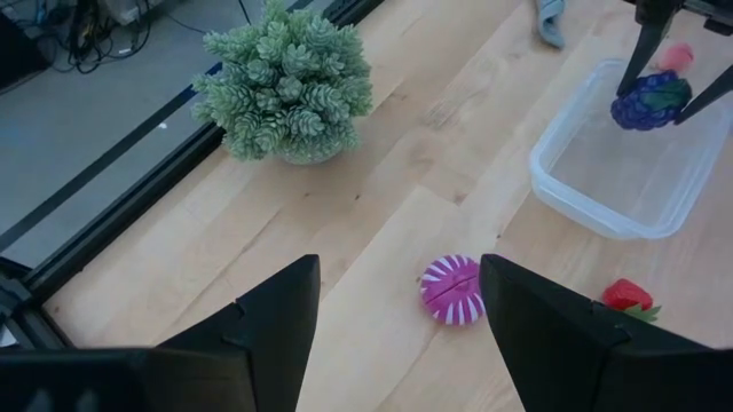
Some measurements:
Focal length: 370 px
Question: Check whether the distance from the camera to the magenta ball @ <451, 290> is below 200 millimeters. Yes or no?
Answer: no

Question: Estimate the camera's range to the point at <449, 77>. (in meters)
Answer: The camera sees the point at <449, 77> at a depth of 0.432 meters.

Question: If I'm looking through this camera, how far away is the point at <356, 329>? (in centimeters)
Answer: The camera sees the point at <356, 329> at a depth of 30.7 centimeters.

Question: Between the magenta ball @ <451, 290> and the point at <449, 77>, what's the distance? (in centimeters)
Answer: Taking depth into account, the magenta ball @ <451, 290> and the point at <449, 77> are 26.6 centimeters apart.

